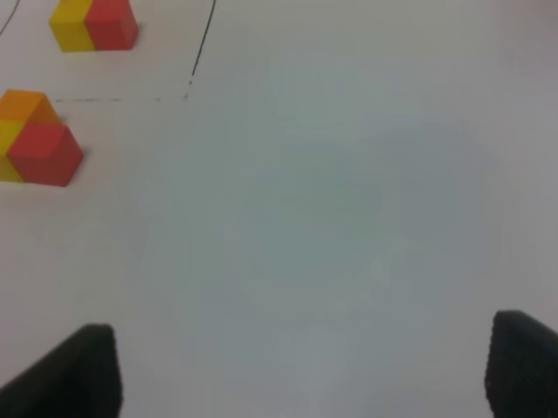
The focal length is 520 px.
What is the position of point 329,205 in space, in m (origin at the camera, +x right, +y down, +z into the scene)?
(0.044, -0.006, 0.444)

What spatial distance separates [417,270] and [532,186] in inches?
5.15

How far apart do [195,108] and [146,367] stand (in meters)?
0.271

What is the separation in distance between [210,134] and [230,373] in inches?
9.44

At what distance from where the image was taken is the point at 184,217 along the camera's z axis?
447 millimetres

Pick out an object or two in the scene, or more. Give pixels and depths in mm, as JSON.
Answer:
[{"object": "orange cube", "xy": [25, 104], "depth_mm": 488}, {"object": "red cube", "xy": [44, 152], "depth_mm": 448}]

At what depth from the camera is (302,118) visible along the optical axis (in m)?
0.512

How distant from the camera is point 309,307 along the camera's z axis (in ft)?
1.264

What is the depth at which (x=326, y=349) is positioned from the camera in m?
0.365

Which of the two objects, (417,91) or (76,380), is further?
(417,91)

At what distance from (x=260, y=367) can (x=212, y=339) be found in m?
0.041

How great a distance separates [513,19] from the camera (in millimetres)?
587

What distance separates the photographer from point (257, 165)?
478mm

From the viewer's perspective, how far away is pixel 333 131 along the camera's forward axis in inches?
19.61

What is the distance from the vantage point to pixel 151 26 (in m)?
0.630

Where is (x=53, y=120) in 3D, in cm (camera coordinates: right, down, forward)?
(-21.5, -8.8, 50.9)

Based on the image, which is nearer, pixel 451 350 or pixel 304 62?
pixel 451 350

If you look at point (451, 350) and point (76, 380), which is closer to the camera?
point (76, 380)
